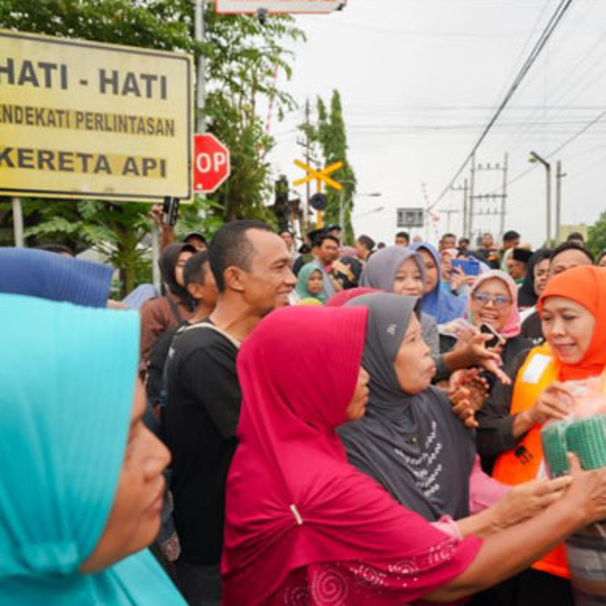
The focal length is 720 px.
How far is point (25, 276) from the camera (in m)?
1.440
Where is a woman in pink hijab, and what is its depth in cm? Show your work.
Position in the image: (340, 507)
Edge pixels: (240, 444), (521, 569)
Apparent size = sqrt((521 - 240)**2 + (569 - 444)**2) = 308 px
Physical size ~ 63.2 cm
Depth = focal length * physical size / apparent size = 720 * 63.2 / 308 = 147.7 cm
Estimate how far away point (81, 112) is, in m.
3.533
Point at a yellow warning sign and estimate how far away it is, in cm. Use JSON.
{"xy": [70, 117], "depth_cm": 350.6}
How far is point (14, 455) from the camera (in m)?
0.877
